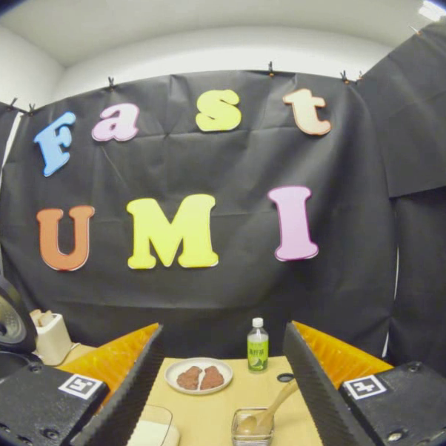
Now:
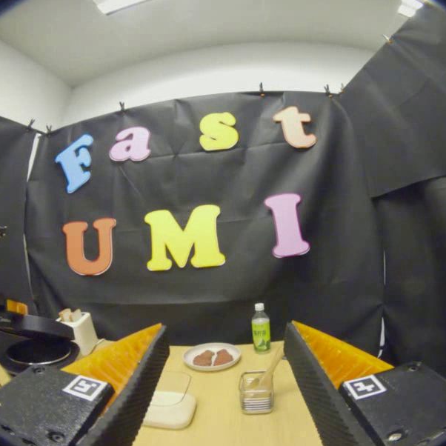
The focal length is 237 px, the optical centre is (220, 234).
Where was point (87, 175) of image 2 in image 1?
[65, 156]
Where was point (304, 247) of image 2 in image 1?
[312, 250]
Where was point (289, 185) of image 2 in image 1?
[297, 177]
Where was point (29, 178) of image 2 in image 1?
[5, 160]
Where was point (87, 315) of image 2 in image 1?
[58, 318]
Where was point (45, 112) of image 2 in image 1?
[32, 93]
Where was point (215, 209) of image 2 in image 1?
[210, 199]
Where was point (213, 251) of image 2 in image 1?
[205, 249]
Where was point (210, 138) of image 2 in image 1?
[208, 117]
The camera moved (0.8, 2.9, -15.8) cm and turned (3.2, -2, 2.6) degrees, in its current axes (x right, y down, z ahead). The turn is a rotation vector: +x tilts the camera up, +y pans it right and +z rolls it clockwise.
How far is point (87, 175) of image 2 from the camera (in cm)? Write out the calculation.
In image 1: (65, 156)
Lens distortion: too large to triangulate
Depth ~ 103.9 cm
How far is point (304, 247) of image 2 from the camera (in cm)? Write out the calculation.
In image 1: (312, 250)
Lens distortion: too large to triangulate
Depth ~ 92.9 cm
